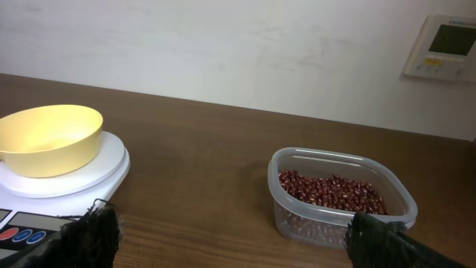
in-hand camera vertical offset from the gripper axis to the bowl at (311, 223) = Down: 13 cm
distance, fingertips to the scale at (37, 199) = 29 cm
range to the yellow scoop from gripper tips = 36 cm
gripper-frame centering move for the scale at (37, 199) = Left: 23 cm, down: 11 cm
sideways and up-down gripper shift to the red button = Left: 23 cm, down: 12 cm
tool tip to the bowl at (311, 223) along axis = 12 cm
